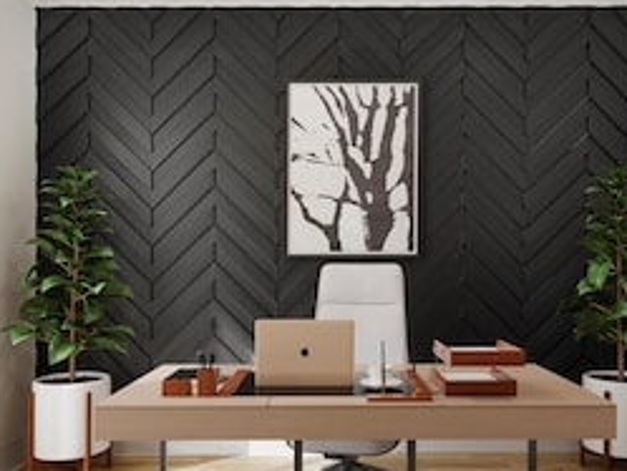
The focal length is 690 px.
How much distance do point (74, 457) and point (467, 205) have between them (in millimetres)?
2643

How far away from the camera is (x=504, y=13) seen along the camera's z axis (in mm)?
4284

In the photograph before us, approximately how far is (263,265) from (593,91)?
89.7 inches

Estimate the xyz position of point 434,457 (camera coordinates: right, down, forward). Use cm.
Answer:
(73, 133, 405)

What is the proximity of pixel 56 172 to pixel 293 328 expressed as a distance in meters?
2.65

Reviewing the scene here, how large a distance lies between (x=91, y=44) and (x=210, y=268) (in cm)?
155

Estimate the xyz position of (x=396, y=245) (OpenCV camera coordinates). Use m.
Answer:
(0.51, 0.07, 4.19)

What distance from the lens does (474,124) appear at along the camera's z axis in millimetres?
4257

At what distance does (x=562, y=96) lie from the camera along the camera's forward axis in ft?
13.9

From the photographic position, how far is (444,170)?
4245 millimetres

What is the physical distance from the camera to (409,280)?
4.22 meters

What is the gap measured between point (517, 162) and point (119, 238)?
248 centimetres

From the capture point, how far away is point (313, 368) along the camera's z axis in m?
2.24

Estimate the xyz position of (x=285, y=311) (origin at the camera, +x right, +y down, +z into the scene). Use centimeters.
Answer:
(-16, 48, 425)

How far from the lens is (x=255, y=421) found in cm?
202

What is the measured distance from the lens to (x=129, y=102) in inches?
170

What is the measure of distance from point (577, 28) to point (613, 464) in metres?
2.59

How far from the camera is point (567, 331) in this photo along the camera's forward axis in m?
4.16
